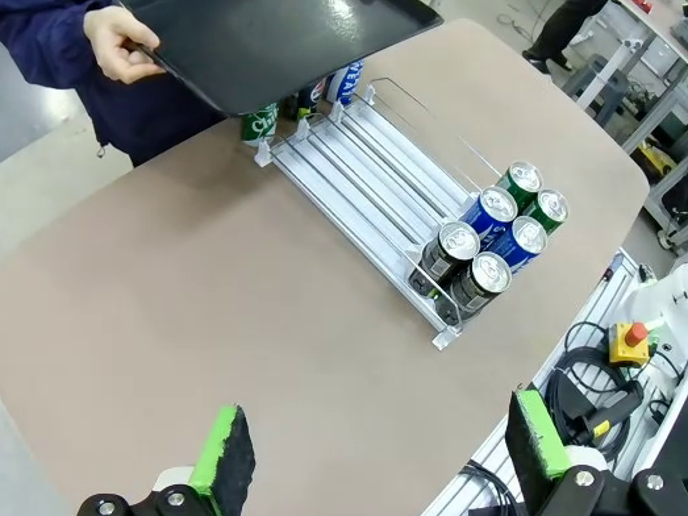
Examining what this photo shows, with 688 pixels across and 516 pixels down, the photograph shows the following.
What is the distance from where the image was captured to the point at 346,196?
684mm

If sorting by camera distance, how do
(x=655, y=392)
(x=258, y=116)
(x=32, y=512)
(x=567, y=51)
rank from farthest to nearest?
(x=567, y=51)
(x=32, y=512)
(x=655, y=392)
(x=258, y=116)

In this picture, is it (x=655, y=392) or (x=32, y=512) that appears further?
(x=32, y=512)

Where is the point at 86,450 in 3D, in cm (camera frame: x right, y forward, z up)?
(-29.3, 45.5, -21.6)

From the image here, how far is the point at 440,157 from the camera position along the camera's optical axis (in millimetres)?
775

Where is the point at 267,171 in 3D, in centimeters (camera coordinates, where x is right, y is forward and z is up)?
(-11.1, 68.1, 12.6)

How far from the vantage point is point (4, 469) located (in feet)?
3.549

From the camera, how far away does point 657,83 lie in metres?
3.059

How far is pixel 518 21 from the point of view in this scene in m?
2.891

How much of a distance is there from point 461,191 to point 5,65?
2.226 m

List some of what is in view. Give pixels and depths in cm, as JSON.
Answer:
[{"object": "rounded tan table", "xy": [253, 352], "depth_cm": 55.8}, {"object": "red push button", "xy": [629, 340], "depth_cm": 78.4}]

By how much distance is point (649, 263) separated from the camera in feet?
7.019

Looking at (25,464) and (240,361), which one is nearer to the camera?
(240,361)

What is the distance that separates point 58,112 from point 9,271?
1528 millimetres

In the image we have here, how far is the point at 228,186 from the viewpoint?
654 millimetres

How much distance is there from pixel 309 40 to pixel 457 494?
27.13 inches

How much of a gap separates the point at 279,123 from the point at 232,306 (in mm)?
313

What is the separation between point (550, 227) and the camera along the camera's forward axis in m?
0.591
